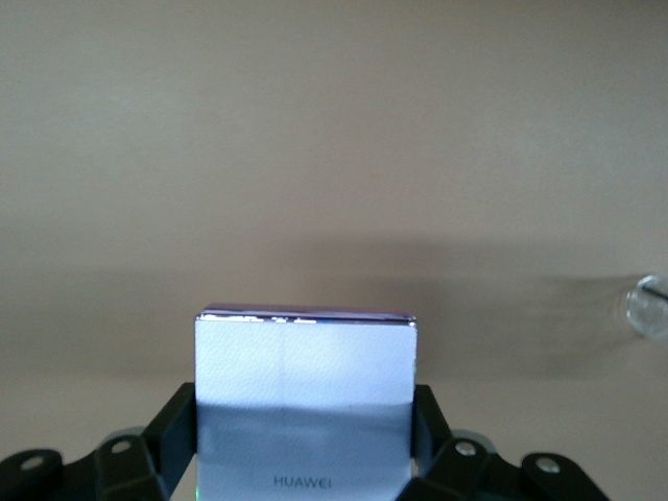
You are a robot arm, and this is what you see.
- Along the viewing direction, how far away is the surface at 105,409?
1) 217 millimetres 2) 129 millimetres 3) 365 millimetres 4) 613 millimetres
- 3) 365 millimetres
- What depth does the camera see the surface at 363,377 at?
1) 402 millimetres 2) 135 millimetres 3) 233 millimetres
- 2) 135 millimetres
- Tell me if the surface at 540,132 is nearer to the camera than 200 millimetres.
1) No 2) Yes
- 1) No
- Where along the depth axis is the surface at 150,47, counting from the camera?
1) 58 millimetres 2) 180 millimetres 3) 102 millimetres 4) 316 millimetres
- 4) 316 millimetres
